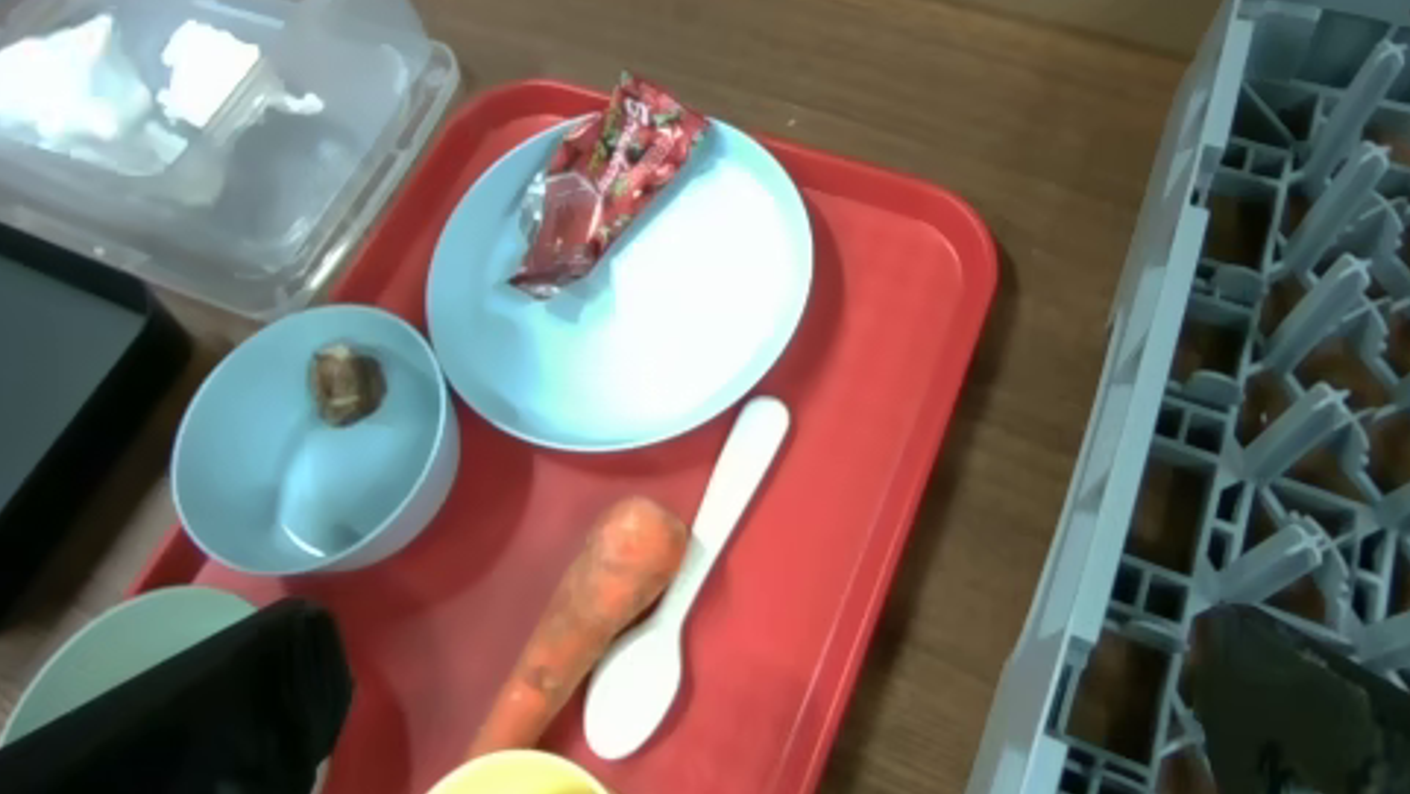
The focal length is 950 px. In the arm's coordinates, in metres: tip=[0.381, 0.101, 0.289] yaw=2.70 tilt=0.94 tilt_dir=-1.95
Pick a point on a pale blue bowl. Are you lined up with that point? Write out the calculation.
Pale blue bowl: pixel (309, 496)
Going straight down, the gripper lands at: (829, 779)
Offset right in the image ≈ -0.231 m
Offset up in the image ≈ 0.113 m
Image right, in the arm's axes = (cos(yaw), sin(yaw)) = (cos(2.70), sin(2.70)) = (-0.904, 0.427)
Image up, in the arm's axes = (-sin(yaw), cos(yaw)) = (-0.427, -0.904)
Move = offset right × image right + offset up × image up = -0.231 × (-0.904, 0.427) + 0.113 × (-0.427, -0.904) = (0.161, -0.201) m
Target = tip + move = (0.381, 0.101) + (0.161, -0.201) = (0.542, -0.100) m
Length of the move = √(0.161² + (-0.201)²) = 0.258 m
Lined up (within 0.02 m)? 0.258 ≥ 0.02, so no
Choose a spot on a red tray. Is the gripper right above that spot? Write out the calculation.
Red tray: pixel (438, 610)
Going straight down, the gripper lands at: (829, 779)
Offset right in the image ≈ -0.163 m
Offset up in the image ≈ 0.064 m
Image right, in the arm's axes = (cos(yaw), sin(yaw)) = (cos(2.70), sin(2.70)) = (-0.904, 0.427)
Image up, in the arm's axes = (-sin(yaw), cos(yaw)) = (-0.427, -0.904)
Move = offset right × image right + offset up × image up = -0.163 × (-0.904, 0.427) + 0.064 × (-0.427, -0.904) = (0.120, -0.127) m
Target = tip + move = (0.381, 0.101) + (0.120, -0.127) = (0.501, -0.026) m
Length of the move = √(0.120² + (-0.127)²) = 0.175 m
Lined up (within 0.02 m)? 0.175 ≥ 0.02, so no
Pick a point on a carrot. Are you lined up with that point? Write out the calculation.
Carrot: pixel (619, 569)
Going straight down, the gripper lands at: (829, 779)
Offset right in the image ≈ -0.076 m
Offset up in the image ≈ 0.070 m
Image right, in the arm's axes = (cos(yaw), sin(yaw)) = (cos(2.70), sin(2.70)) = (-0.904, 0.427)
Image up, in the arm's axes = (-sin(yaw), cos(yaw)) = (-0.427, -0.904)
Move = offset right × image right + offset up × image up = -0.076 × (-0.904, 0.427) + 0.070 × (-0.427, -0.904) = (0.039, -0.096) m
Target = tip + move = (0.381, 0.101) + (0.039, -0.096) = (0.420, 0.005) m
Length of the move = √(0.039² + (-0.096)²) = 0.104 m
Lined up (within 0.02 m)? 0.104 ≥ 0.02, so no
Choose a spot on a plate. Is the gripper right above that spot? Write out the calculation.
Plate: pixel (602, 370)
Going straight down, the gripper lands at: (829, 779)
Offset right in the image ≈ -0.100 m
Offset up in the image ≈ 0.170 m
Image right, in the arm's axes = (cos(yaw), sin(yaw)) = (cos(2.70), sin(2.70)) = (-0.904, 0.427)
Image up, in the arm's axes = (-sin(yaw), cos(yaw)) = (-0.427, -0.904)
Move = offset right × image right + offset up × image up = -0.100 × (-0.904, 0.427) + 0.170 × (-0.427, -0.904) = (0.018, -0.196) m
Target = tip + move = (0.381, 0.101) + (0.018, -0.196) = (0.399, -0.095) m
Length of the move = √(0.018² + (-0.196)²) = 0.197 m
Lined up (within 0.02 m)? 0.197 ≥ 0.02, so no
